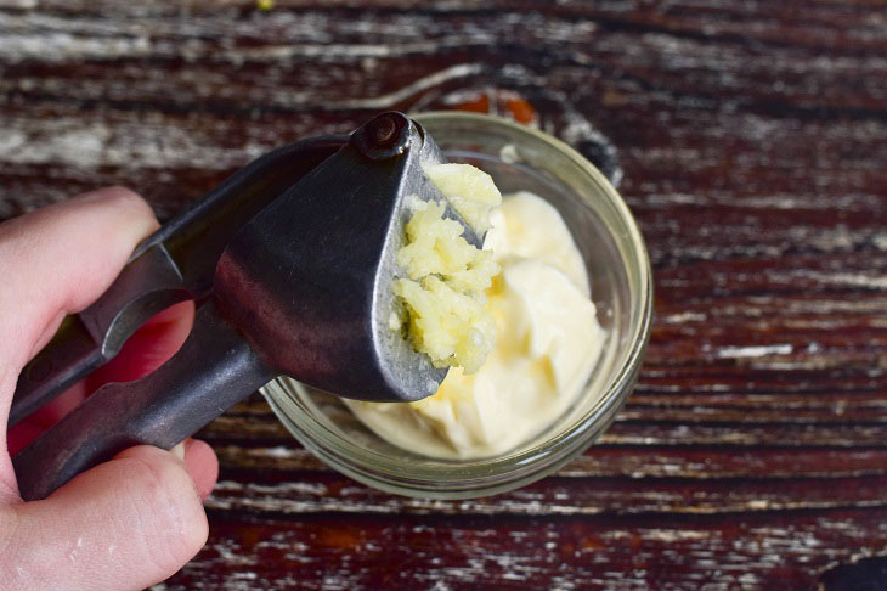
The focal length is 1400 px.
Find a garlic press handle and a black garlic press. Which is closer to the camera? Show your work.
Garlic press handle: at (164, 271), depth ~ 32.0 cm
Black garlic press: at (250, 302), depth ~ 28.9 cm
Depths: 28.9 < 32.0
Answer: black garlic press
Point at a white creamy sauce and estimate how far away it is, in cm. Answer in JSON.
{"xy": [519, 353], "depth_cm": 32.5}
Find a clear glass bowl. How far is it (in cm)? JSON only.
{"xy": [608, 294], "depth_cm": 35.6}
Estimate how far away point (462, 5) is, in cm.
41.9
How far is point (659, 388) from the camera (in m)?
0.372
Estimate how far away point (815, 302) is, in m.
0.385
